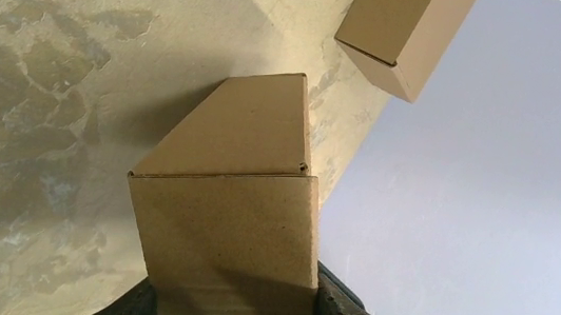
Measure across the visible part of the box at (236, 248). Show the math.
Actual size: about 5.0 cm
Opposite edges: (145, 257), (316, 242)
Size in the image = sqrt((316 - 145)^2 + (257 - 242)^2) = 172 px
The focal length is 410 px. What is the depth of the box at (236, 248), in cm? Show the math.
Depth = focal length * actual size / size in the image = 410 * 5.0 / 172 = 11.9 cm
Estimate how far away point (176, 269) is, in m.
0.121
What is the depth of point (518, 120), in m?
0.645
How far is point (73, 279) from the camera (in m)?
0.259
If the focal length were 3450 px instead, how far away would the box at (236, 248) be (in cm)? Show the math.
Depth = focal length * actual size / size in the image = 3450 * 5.0 / 172 = 100.3 cm
